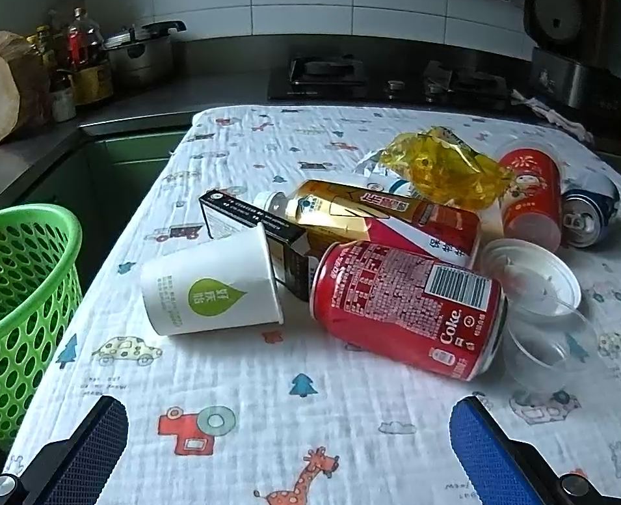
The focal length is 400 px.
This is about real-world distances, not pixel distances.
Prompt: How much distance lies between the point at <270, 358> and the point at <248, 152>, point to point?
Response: A straight line from the point at <270, 358> to the point at <248, 152> would be 36.1 centimetres long.

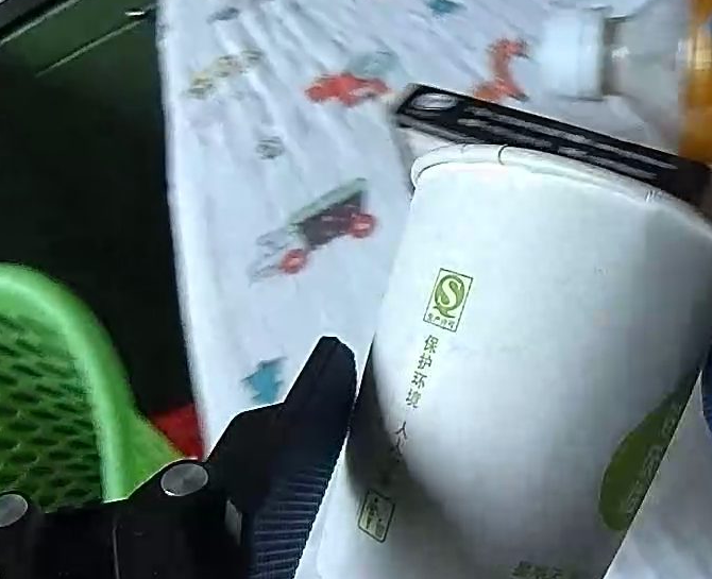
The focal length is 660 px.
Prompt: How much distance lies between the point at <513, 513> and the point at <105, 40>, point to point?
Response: A straight line from the point at <513, 513> to the point at <105, 40> would be 74.5 centimetres long.

